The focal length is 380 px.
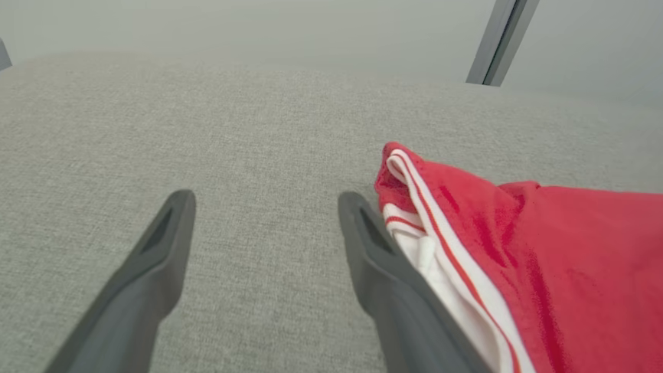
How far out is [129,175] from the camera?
22.0 cm

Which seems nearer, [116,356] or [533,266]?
[116,356]

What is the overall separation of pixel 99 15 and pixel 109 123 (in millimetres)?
568

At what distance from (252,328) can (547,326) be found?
114 mm

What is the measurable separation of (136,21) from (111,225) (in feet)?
2.097

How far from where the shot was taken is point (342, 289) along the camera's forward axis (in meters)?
0.180

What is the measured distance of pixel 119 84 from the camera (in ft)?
1.053

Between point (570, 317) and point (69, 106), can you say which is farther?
point (69, 106)

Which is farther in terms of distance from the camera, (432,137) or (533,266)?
(432,137)

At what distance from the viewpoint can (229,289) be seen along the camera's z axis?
0.562 feet

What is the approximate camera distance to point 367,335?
0.166 meters

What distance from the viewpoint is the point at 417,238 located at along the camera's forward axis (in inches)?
6.82

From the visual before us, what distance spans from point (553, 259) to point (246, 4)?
634mm

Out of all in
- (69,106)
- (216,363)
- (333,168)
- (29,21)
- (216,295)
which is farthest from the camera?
(29,21)

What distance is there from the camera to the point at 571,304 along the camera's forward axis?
0.155 meters

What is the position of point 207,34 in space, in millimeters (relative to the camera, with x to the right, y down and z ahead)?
(-231, -286, 674)

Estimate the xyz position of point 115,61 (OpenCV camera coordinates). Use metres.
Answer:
(-0.231, -0.135, 0.371)

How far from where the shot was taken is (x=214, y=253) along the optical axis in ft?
0.605

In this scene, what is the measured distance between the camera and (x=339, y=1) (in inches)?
24.77

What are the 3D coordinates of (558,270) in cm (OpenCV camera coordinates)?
(9.2, 3.4, 16.5)

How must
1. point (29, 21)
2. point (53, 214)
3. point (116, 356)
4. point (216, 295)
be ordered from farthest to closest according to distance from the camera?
1. point (29, 21)
2. point (53, 214)
3. point (216, 295)
4. point (116, 356)

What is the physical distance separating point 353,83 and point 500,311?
0.266 m

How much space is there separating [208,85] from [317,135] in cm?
13.2
